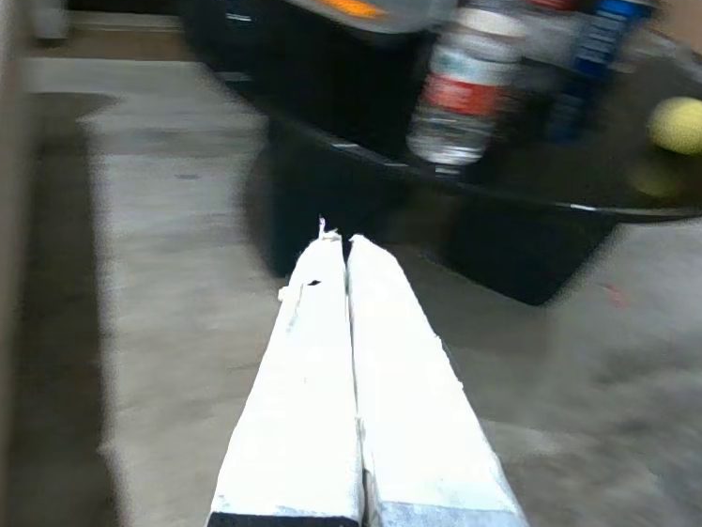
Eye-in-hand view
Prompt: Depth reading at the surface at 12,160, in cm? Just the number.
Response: 79.7

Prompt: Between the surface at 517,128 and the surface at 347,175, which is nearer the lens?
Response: surface at 517,128

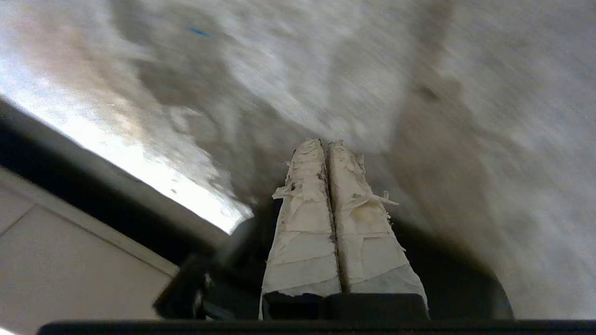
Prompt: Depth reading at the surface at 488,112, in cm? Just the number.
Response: 24.6

